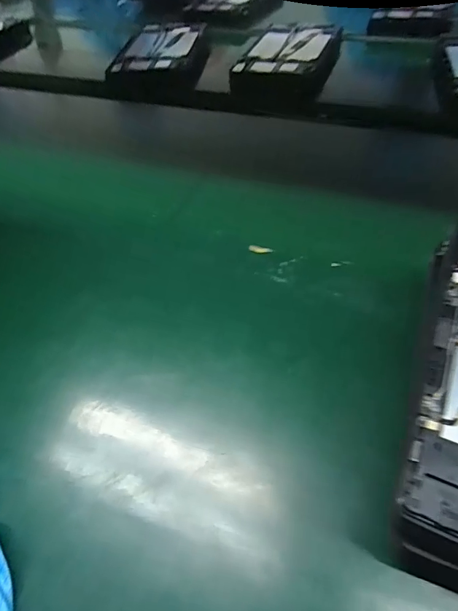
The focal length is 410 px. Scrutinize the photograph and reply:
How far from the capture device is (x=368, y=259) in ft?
1.36

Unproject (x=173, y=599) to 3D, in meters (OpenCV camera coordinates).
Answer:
(-0.033, 0.175, 0.243)

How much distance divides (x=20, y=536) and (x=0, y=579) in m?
0.03

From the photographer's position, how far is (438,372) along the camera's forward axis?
0.24 metres

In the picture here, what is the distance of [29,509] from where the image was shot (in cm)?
28.7

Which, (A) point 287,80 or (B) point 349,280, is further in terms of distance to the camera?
(A) point 287,80

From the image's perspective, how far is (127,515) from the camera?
274 millimetres

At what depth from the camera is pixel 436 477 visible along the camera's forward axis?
0.21 metres

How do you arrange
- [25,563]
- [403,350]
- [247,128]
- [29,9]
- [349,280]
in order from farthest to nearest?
[29,9] > [247,128] > [349,280] > [403,350] > [25,563]

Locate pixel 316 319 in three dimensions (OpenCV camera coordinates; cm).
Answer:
(7.7, 1.3, 35.8)

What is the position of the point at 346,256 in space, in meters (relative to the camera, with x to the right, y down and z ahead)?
(0.121, -0.050, 0.420)

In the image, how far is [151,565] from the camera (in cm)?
25.4

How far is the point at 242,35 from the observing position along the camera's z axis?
0.98 metres

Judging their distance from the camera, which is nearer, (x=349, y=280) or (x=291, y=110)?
(x=349, y=280)

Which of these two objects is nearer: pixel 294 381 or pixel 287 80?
pixel 294 381

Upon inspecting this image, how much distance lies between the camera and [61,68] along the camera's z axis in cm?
149.2

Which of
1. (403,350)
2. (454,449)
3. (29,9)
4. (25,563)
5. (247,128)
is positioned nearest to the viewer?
(454,449)

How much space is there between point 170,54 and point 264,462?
0.83 meters

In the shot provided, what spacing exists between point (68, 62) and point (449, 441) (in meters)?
1.76

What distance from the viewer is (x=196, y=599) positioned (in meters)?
0.24

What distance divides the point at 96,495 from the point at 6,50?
124.0cm

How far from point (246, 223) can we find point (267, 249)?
57mm

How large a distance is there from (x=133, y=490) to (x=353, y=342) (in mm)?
201
